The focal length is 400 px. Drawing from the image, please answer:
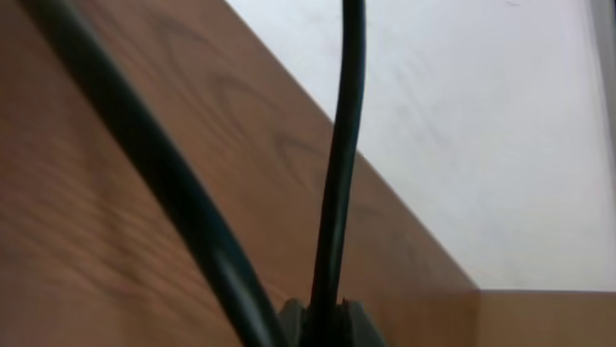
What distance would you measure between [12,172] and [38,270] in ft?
0.247

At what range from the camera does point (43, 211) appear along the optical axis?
311 mm

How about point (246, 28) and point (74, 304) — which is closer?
point (74, 304)

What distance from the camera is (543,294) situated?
3.309 feet

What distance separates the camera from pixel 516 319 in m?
1.018

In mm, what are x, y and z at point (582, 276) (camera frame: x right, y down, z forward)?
(660, 249, 904)

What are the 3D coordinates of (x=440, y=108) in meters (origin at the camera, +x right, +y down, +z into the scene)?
(0.189, -0.092, 0.558)

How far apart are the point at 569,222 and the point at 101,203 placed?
2.566 ft

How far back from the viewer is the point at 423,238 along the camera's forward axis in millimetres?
865

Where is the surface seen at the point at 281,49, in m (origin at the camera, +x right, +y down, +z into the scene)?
(-0.034, -0.167, 0.539)

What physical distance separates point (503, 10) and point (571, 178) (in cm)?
35.0

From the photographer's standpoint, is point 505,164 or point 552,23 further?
point 505,164

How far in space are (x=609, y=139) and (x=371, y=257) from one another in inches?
15.59

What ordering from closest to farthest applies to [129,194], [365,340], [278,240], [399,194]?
[365,340] → [129,194] → [278,240] → [399,194]

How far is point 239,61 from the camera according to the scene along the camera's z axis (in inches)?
19.64

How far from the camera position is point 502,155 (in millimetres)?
611

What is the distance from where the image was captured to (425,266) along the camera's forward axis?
849 millimetres

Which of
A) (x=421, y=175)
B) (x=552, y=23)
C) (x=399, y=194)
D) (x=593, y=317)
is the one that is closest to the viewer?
(x=552, y=23)

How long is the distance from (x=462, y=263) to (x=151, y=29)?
0.908 m

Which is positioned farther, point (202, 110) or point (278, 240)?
point (278, 240)

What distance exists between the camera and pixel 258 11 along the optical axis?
49.7 cm

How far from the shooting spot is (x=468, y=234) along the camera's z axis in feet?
2.836

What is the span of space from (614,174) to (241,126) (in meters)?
0.571
